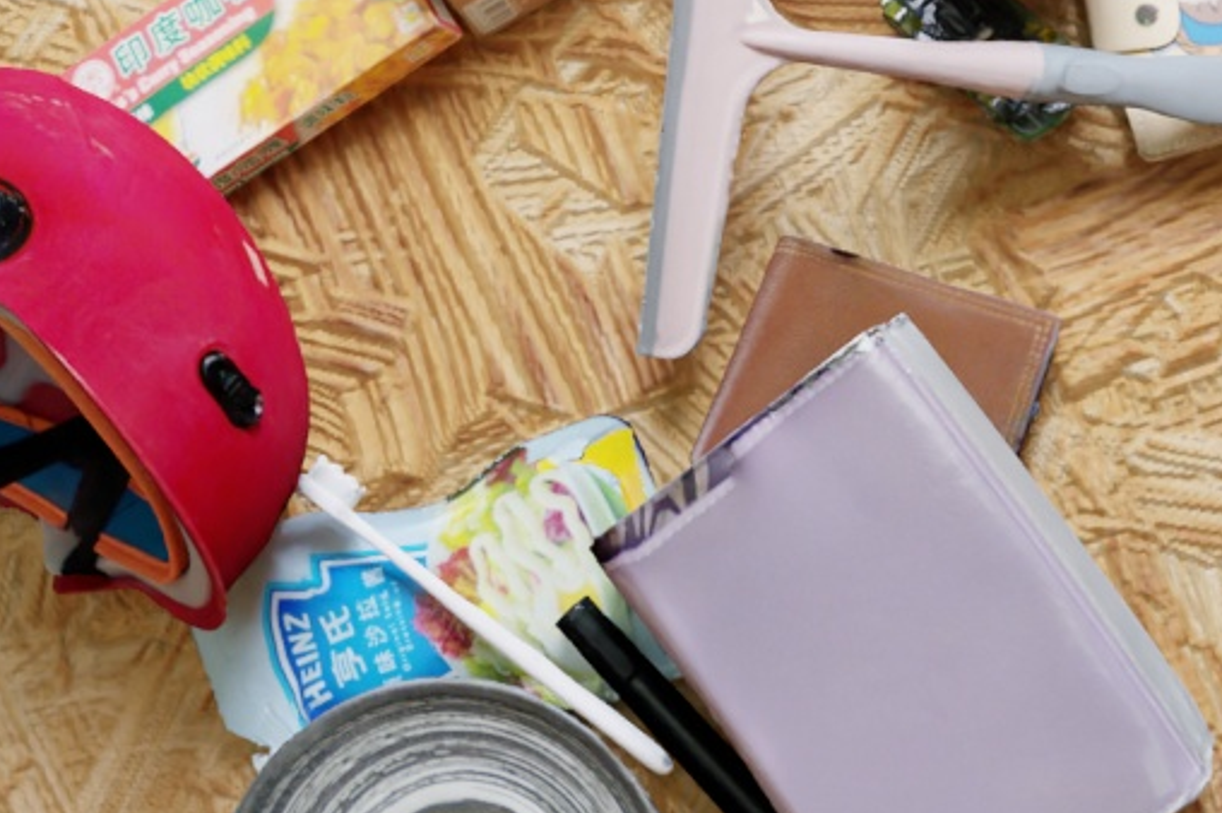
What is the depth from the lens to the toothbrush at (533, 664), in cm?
82.9
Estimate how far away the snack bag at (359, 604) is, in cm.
85.7
